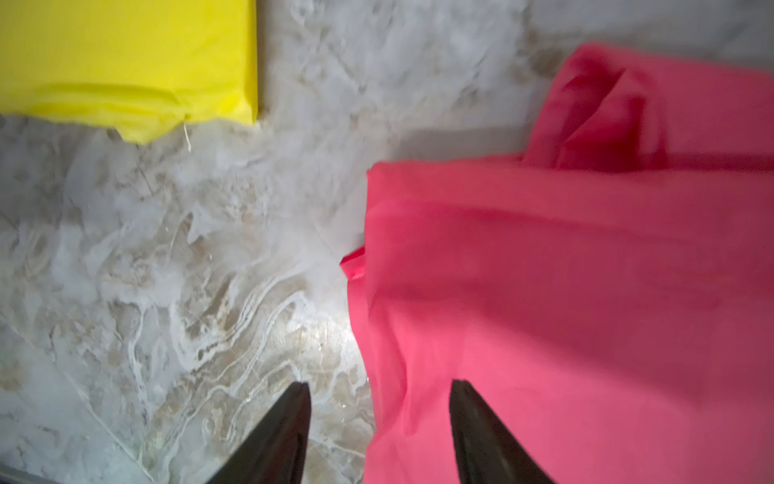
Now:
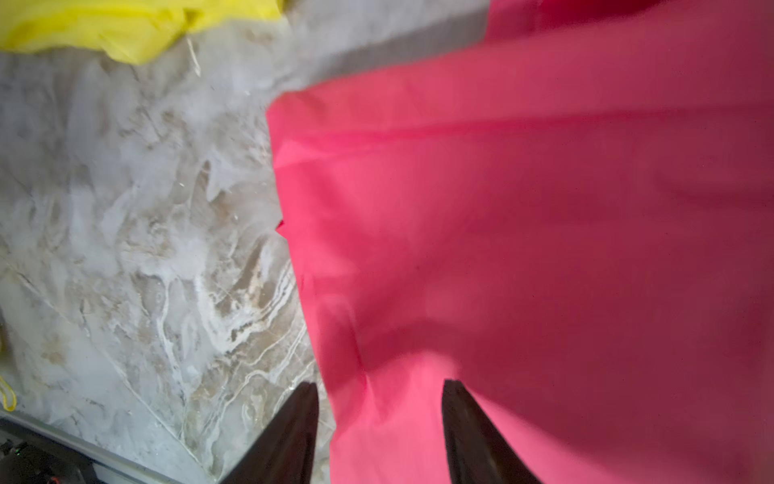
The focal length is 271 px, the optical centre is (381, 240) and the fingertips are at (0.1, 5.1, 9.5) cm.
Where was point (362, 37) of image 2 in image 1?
[310, 142]
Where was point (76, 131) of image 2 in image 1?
[75, 180]
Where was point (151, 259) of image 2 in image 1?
[130, 289]
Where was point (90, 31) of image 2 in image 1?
[108, 118]
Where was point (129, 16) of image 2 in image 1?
[142, 113]
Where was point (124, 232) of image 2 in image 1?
[108, 265]
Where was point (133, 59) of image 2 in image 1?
[140, 141]
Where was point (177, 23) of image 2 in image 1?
[178, 120]
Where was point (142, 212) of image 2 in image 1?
[127, 249]
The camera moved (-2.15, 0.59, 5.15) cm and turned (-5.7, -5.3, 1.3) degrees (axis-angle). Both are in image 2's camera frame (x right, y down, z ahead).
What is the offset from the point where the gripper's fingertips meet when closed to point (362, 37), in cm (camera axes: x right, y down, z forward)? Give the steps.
Match in image 1: (310, 142)
Lens distortion: small
Corrected for the turn = (310, 142) rotated by (5.7, 5.3, -1.3) degrees = (331, 114)
Disparity in y = 114 − 37 = 77 px
Pixels from centre = 114 − 240 = -126 px
Depth = (focal length × move down − pixels from centre × move ahead) ÷ disparity = (271 × 0.59 − (-126) × 5.15) ÷ 77 = (159.89 − (-648.9)) ÷ 77 = 808.79 ÷ 77 = 10.5 cm
Right of the camera ≈ -0.8 cm
Down from the camera ≈ -7.3 cm
From the fingertips = (right, down, depth) − fingertips = (-0.8, -7.3, 10.5) − (0.1, 5.1, 9.5) = (-0.9, -12.4, 1.0) cm
Between the fingers? no
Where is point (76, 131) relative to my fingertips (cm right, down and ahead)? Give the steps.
Match in image 1: (75, 180)
Lens distortion: small
Corrected for the turn = (75, 180) rotated by (5.7, 5.3, -1.3) degrees = (119, 164)
Disparity in x = 119 − 76 = 43 px
Pixels from centre = 119 − 381 = -262 px
Depth = (focal length × move right − pixels from centre × move ahead) ÷ disparity = (271 × (-2.15) − (-262) × 5.15) ÷ 43 = (-582.65 − (-1349.3)) ÷ 43 = 766.65 ÷ 43 = 17.8 cm
Right of the camera ≈ -20.1 cm
Down from the camera ≈ -6.7 cm
From the fingertips = (right, down, depth) − fingertips = (-20.1, -6.7, 17.8) − (0.1, 5.1, 9.5) = (-20.2, -11.8, 8.3) cm
Between the fingers? no
